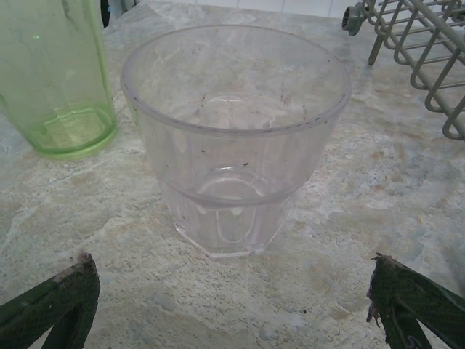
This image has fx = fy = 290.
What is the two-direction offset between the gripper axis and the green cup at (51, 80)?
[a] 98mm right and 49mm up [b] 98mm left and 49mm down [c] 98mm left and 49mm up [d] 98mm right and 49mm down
[c]
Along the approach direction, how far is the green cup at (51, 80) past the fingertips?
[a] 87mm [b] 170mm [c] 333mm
[a]
